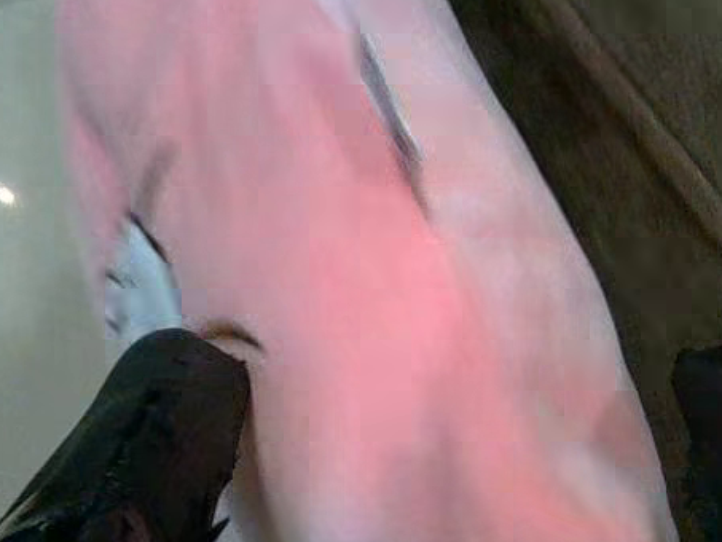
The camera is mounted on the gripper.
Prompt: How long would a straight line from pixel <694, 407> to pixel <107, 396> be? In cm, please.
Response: I get 7.7cm.

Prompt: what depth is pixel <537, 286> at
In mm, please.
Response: 90mm.

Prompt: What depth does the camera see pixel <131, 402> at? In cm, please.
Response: Pixel <131, 402> sits about 7.5cm away.

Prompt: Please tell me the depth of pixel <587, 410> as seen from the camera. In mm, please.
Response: 84mm or so.

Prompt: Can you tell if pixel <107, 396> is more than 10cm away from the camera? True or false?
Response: False.

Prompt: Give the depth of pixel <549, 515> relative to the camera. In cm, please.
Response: That's 7.7cm.

